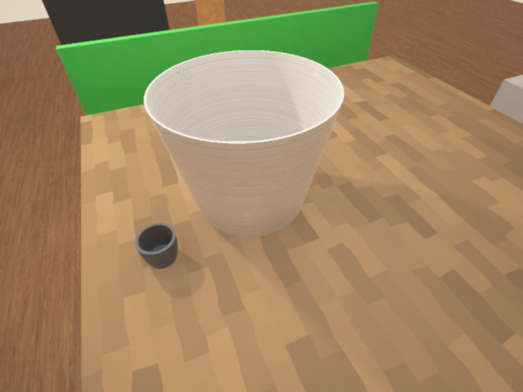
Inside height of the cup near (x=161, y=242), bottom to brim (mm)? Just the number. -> 36
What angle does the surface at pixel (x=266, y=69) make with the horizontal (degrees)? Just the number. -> 80
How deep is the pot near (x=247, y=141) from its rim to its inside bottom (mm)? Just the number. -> 183
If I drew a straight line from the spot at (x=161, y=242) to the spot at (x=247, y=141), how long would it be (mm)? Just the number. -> 225
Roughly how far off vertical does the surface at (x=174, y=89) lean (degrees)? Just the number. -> 10
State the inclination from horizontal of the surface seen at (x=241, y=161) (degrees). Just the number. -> 80
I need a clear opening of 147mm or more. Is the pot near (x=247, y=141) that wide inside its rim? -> yes
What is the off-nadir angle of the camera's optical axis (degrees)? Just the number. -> 46
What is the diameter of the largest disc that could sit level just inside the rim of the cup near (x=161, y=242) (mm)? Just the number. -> 43
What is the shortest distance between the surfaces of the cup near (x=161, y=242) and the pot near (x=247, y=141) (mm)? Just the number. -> 47
